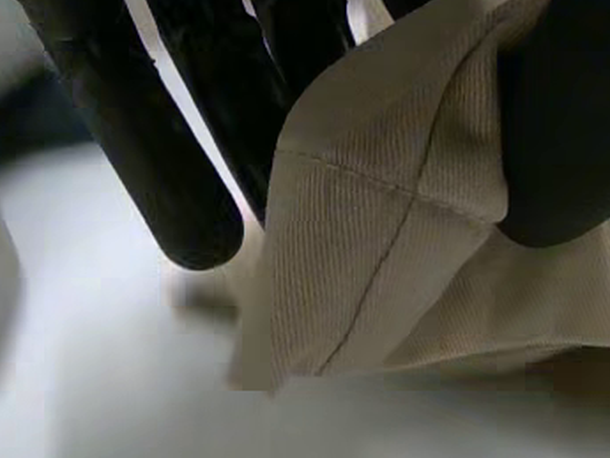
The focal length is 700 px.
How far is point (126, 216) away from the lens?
30.7 centimetres

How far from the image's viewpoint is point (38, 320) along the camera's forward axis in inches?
9.74

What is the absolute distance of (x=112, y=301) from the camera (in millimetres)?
253

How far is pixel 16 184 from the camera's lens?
35.1cm

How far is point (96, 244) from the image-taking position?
294 mm

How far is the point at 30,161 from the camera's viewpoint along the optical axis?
34.9 cm

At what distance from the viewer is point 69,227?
31.1cm

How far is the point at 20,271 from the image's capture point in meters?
0.27
